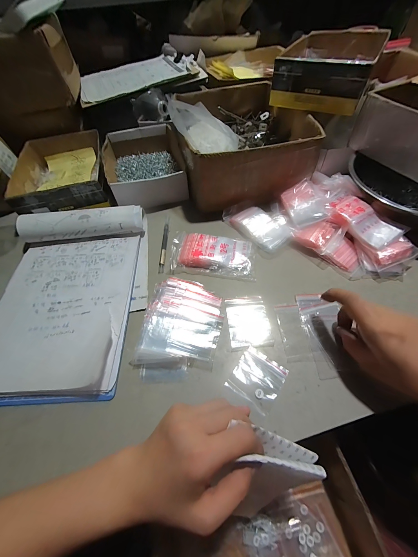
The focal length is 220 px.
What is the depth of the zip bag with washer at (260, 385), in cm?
28.3
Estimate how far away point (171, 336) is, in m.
0.316
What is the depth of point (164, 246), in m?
0.421
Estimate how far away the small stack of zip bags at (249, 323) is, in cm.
32.7
